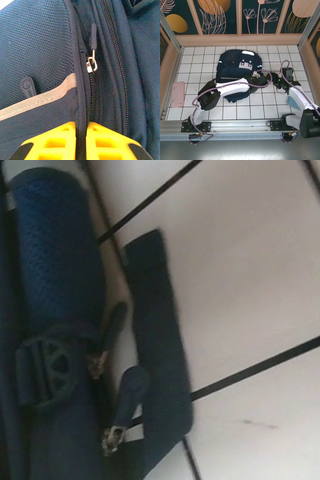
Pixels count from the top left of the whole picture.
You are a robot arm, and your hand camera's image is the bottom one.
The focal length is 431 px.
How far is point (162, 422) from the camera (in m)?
0.21
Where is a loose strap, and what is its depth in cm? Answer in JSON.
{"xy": [160, 349], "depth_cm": 21.3}
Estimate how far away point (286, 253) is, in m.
0.17
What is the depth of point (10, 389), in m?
0.20
